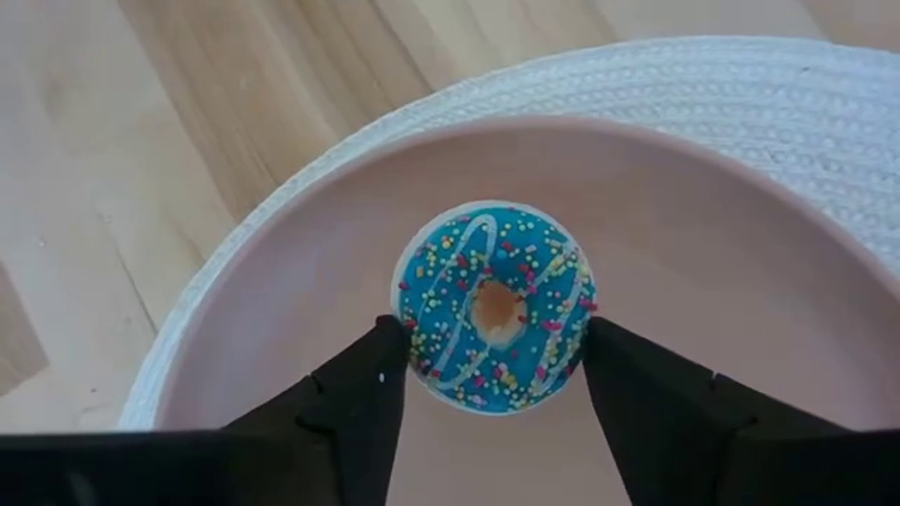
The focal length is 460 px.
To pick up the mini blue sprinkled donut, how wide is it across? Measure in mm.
Somewhere near 41 mm.
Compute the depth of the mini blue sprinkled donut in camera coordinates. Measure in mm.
That's 100 mm.
